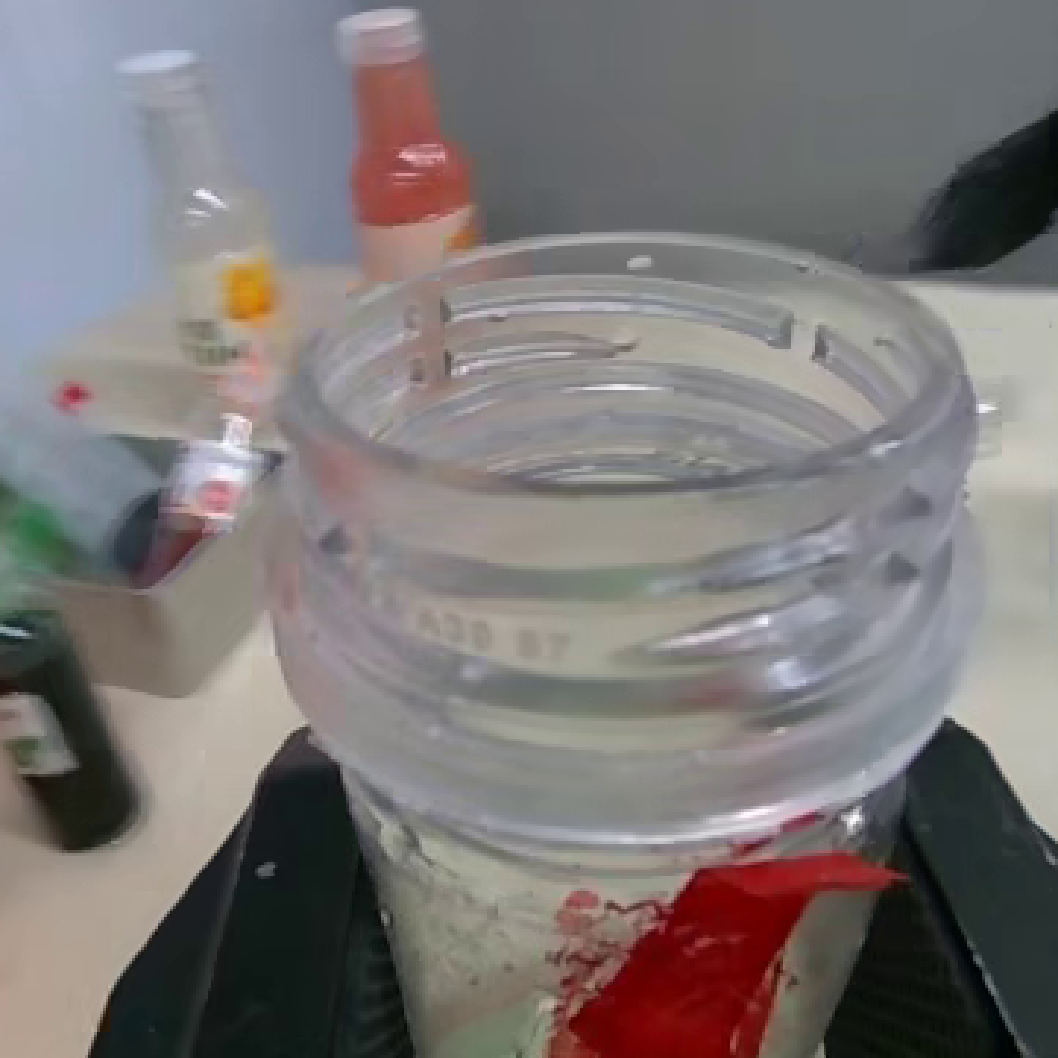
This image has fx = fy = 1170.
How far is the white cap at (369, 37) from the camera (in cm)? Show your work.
Real span ≈ 4.0 cm
Endpoints: (338, 40), (420, 33)
Apparent span = √((420 - 338)² + (40 - 33)²) = 82 px
Depth = focal length · real span / apparent span = 1170 · 4.0 / 82 = 57.1 cm
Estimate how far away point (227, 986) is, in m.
0.06
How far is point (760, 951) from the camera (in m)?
0.06
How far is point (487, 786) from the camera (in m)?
0.06
